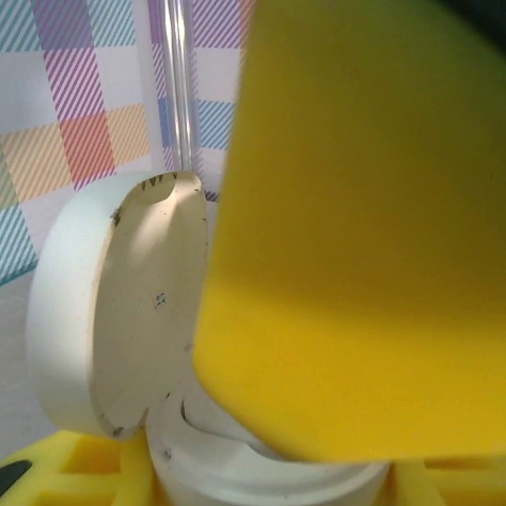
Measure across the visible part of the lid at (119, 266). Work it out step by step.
Actual span ≈ 3.6 cm
Endpoints: (95, 433), (133, 173)
Span in pixels = √((133 - 95)² + (433 - 173)²) = 263 px
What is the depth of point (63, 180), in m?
0.598
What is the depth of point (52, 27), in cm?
53.4
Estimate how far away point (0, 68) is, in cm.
48.6
